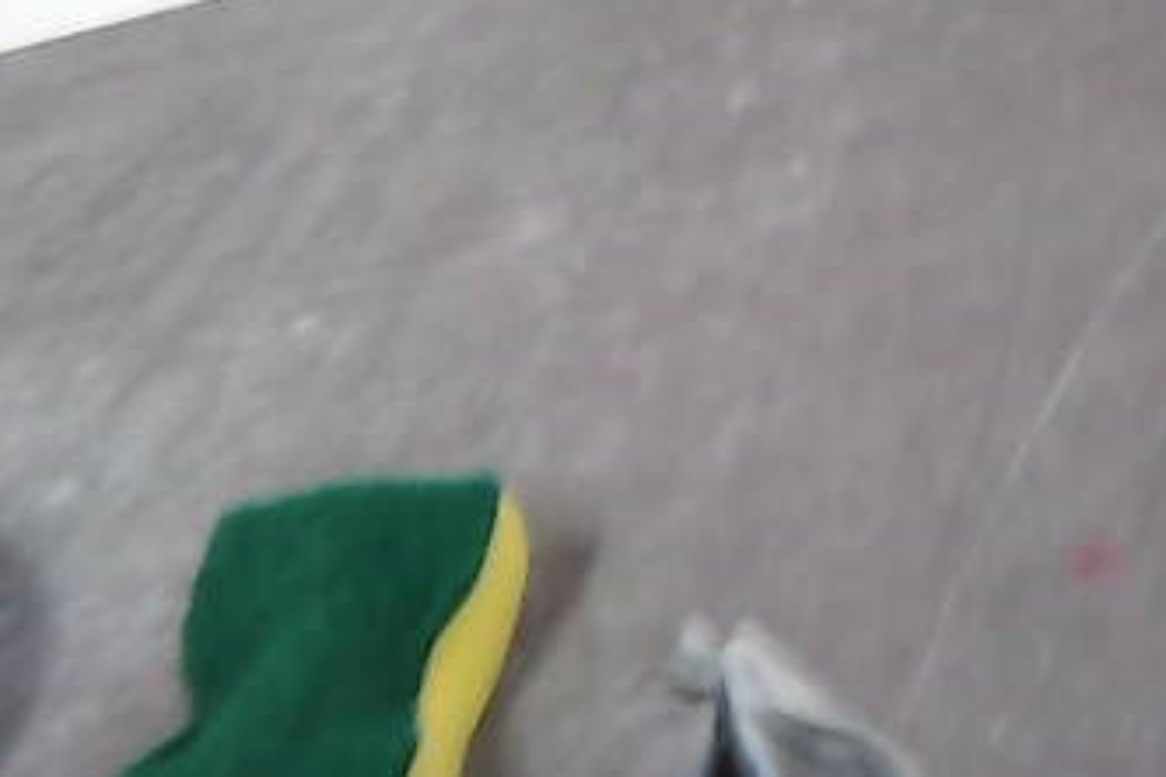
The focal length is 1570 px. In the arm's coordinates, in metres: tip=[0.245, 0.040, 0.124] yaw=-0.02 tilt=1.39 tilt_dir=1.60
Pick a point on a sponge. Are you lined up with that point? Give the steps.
Sponge: pixel (292, 719)
Where the gripper would land if lowered straight down: below the image
Error right in the image ≈ -0.104 m
Error up in the image ≈ 0.109 m
Image right, in the arm's axes = (cos(yaw), sin(yaw)) = (cos(-0.02), sin(-0.02)) = (1.000, -0.020)
Image up, in the arm's axes = (-sin(yaw), cos(yaw)) = (0.020, 1.000)
Move = error right × image right + error up × image up = -0.104 × (1.000, -0.020) + 0.109 × (0.020, 1.000) = (-0.102, 0.111) m
New position = tip + move = (0.245, 0.040) + (-0.102, 0.111) = (0.143, 0.151) m
Distance to move = √((-0.102)² + 0.111²) = 0.151 m
Lined up (within 0.02 m)? 0.151 ≥ 0.02, so no
